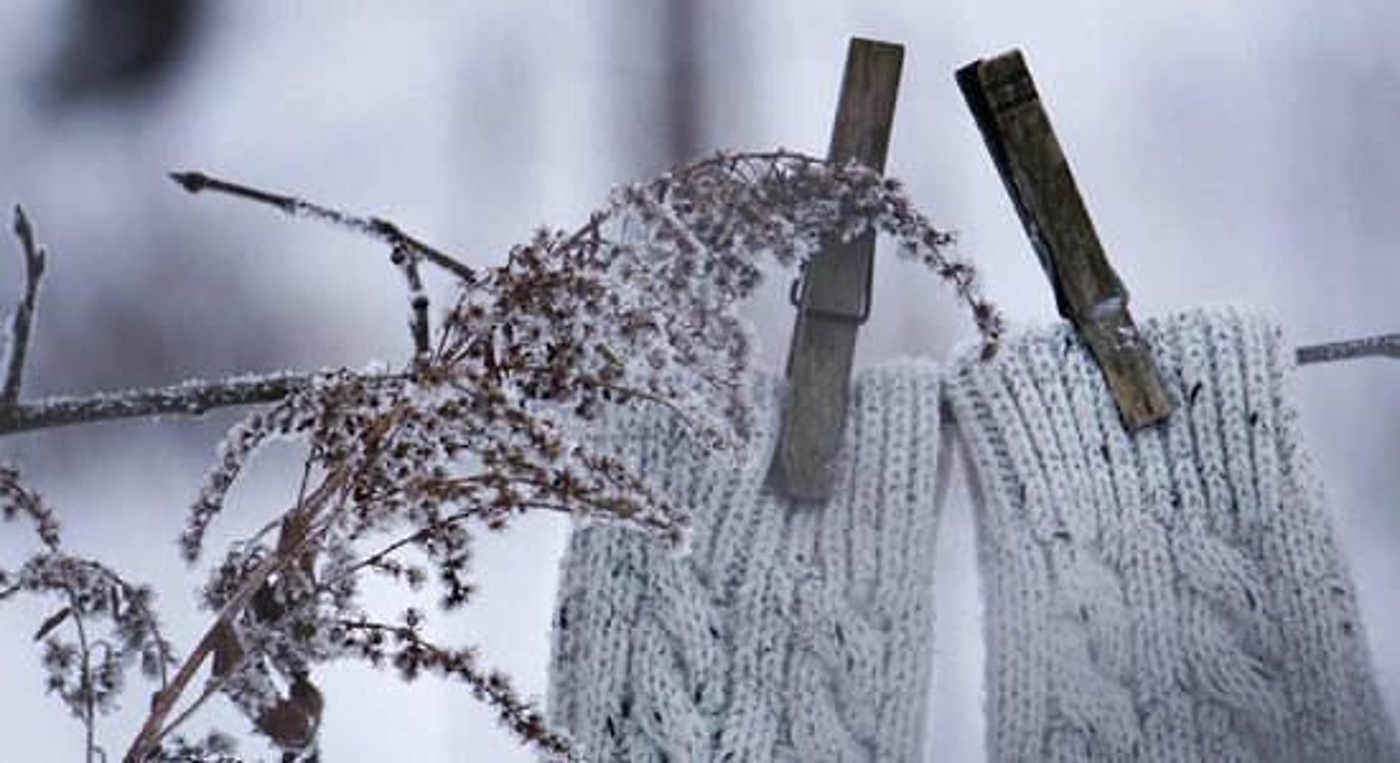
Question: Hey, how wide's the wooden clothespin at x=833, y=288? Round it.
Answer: 1 cm.

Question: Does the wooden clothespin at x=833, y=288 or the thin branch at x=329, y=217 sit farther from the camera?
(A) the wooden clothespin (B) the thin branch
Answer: A

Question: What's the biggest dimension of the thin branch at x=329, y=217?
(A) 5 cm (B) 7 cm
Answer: A

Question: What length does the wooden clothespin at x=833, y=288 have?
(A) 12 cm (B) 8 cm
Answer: B

